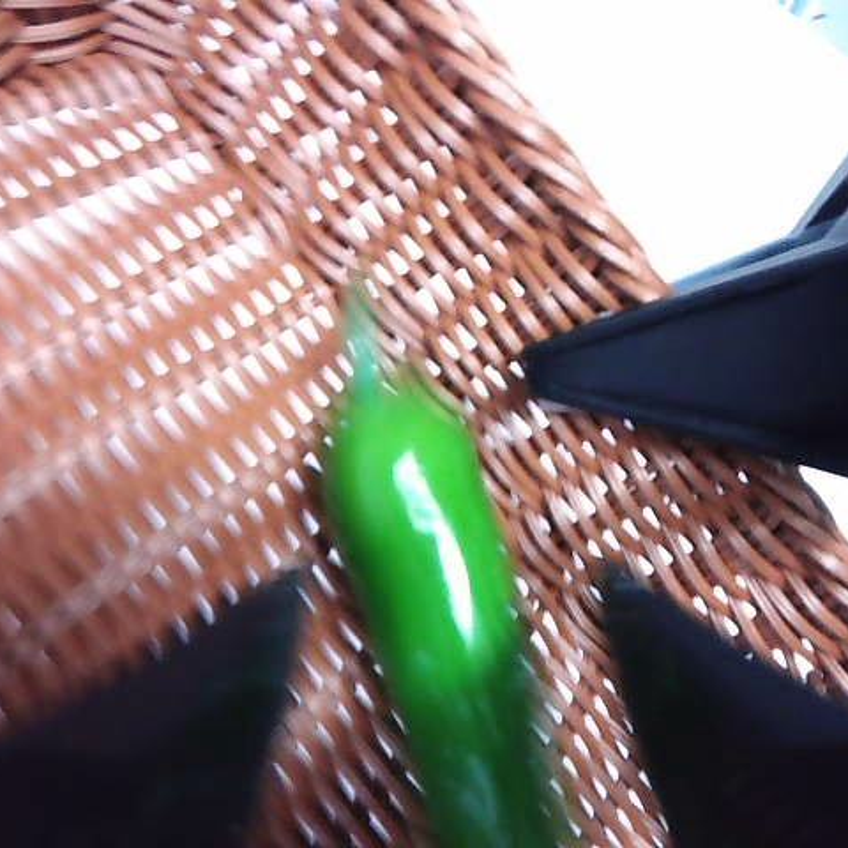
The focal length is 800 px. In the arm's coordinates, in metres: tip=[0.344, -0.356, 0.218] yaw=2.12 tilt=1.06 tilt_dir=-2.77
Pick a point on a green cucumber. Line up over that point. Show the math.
Green cucumber: pixel (424, 567)
Going straight down, the gripper lands at: (438, 608)
Error right in the picture ≈ -0.003 m
Error up in the picture ≈ 0.007 m
Picture right, in the arm's axes = (cos(yaw), sin(yaw)) = (cos(2.12), sin(2.12)) = (-0.522, 0.853)
Picture up, in the arm's axes = (-sin(yaw), cos(yaw)) = (-0.853, -0.522)
Move = error right × picture right + error up × picture up = -0.003 × (-0.522, 0.853) + 0.007 × (-0.853, -0.522) = (-0.004, -0.006) m
Target = tip + move = (0.344, -0.356) + (-0.004, -0.006) = (0.340, -0.362) m
Length of the move = √((-0.004)² + (-0.006)²) = 0.007 m
Lined up to begin with (within 0.02 m)? 0.007 < 0.02, so yes
